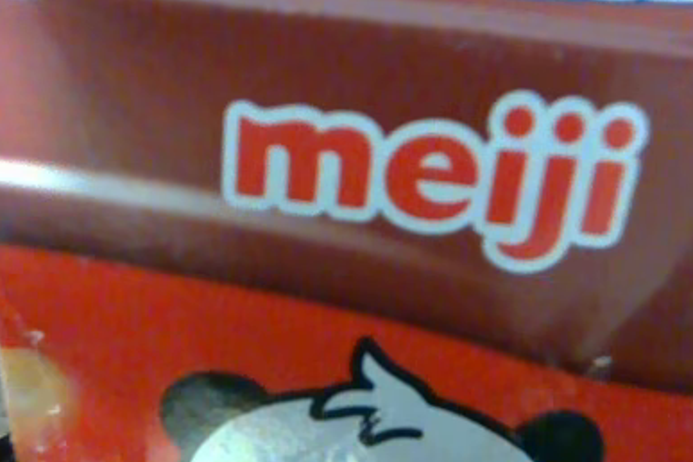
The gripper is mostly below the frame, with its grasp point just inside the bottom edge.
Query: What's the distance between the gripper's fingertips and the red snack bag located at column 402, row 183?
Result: 0.063 metres
